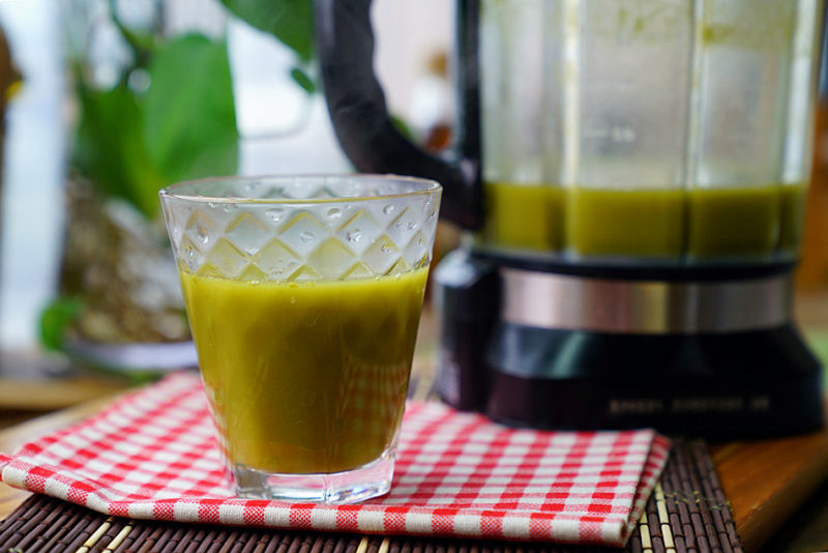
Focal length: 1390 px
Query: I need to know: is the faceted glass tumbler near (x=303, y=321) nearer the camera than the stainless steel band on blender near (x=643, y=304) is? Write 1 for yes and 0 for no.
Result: 1
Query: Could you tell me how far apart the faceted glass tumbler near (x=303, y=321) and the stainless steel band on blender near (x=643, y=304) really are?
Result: ~15.8cm
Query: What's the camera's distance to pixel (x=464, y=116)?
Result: ~60.0cm
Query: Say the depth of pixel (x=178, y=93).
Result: ~67.9cm
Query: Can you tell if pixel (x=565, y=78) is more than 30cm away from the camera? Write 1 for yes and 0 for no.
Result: 1
